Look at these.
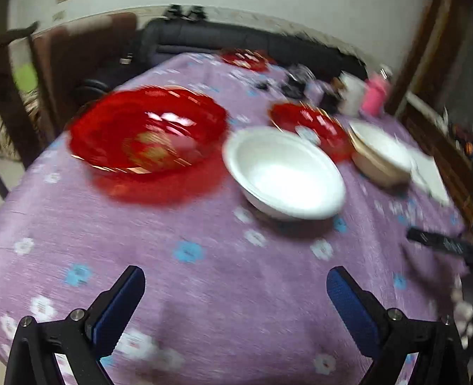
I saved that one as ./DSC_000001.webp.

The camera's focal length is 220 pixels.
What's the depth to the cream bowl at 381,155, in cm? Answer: ~27.8 centimetres
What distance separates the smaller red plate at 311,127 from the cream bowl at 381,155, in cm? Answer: ~15.9 centimetres
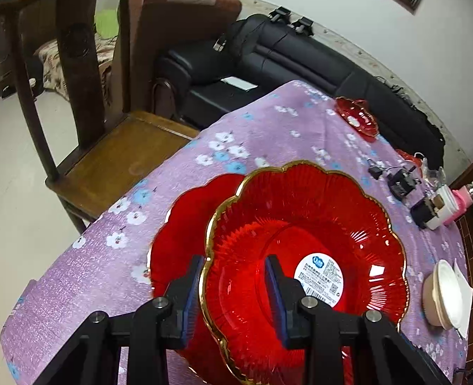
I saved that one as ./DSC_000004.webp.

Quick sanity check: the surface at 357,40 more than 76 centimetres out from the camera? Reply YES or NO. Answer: YES
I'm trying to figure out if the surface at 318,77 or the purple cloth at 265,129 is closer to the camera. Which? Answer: The purple cloth at 265,129
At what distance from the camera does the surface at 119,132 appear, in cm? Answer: ~62.6 centimetres
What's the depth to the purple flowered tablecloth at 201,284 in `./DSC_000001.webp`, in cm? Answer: ~16.2 centimetres
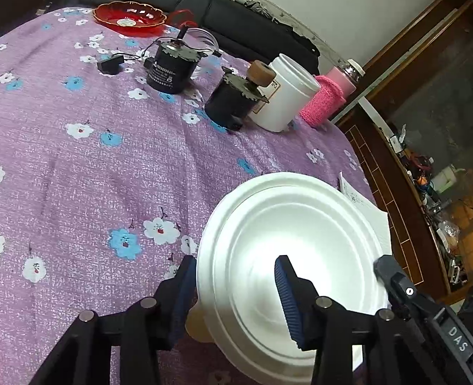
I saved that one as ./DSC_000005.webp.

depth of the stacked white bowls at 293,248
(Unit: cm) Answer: ~16.3 centimetres
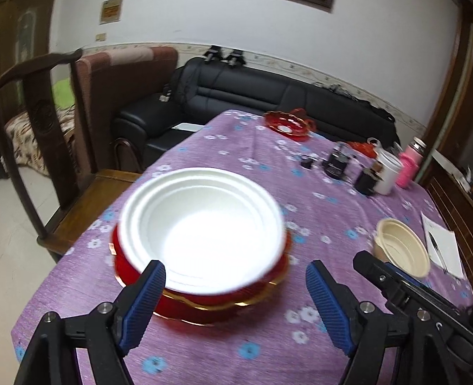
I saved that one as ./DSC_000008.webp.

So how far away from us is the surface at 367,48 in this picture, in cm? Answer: ~124.1 centimetres
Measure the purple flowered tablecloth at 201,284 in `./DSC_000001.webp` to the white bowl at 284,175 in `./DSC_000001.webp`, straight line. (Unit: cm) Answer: ~17.3 centimetres
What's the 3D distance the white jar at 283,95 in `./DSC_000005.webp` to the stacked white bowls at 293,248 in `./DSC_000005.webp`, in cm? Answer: ~21.9 centimetres
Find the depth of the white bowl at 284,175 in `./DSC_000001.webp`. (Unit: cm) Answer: ~27.4 centimetres
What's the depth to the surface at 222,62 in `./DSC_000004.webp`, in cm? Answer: ~121.0 centimetres
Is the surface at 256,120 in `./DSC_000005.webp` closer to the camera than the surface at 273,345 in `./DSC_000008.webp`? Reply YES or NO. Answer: NO
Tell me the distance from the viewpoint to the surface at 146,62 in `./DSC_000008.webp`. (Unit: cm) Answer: ~122.7 centimetres
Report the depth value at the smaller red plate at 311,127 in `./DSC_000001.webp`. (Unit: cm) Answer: ~39.8 centimetres
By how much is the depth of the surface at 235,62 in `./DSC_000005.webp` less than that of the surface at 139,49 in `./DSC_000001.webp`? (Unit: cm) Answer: 80.7 centimetres
